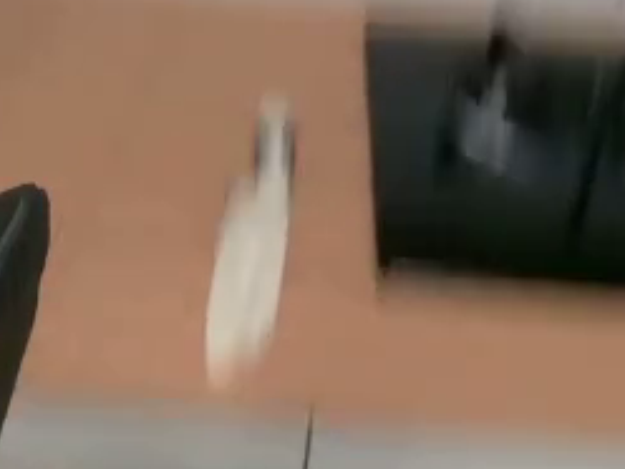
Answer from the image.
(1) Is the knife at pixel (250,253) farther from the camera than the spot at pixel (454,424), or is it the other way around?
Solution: knife at pixel (250,253)
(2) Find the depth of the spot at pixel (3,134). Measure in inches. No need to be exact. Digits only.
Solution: 24
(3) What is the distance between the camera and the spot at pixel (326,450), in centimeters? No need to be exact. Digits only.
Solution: 46
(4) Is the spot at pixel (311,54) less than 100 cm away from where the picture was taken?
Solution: Yes.
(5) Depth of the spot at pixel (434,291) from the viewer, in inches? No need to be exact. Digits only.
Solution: 20
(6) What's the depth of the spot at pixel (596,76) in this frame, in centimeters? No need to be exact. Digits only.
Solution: 72
